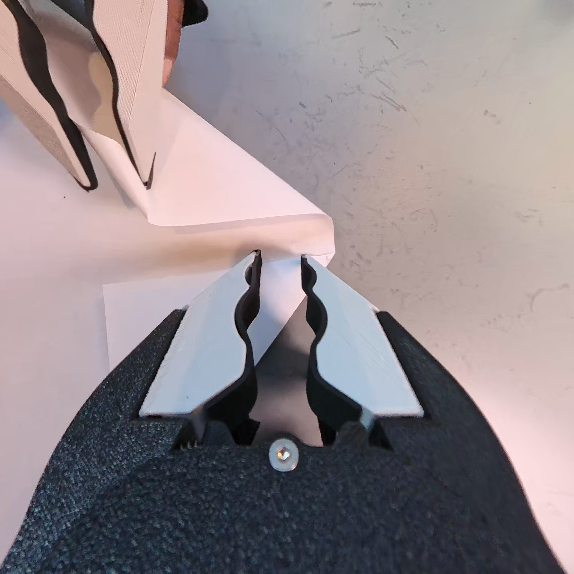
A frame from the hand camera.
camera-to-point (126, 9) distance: 9 cm
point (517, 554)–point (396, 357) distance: 4 cm
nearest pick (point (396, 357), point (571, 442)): Point (396, 357)
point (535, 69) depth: 24 cm
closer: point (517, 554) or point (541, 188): Point (517, 554)
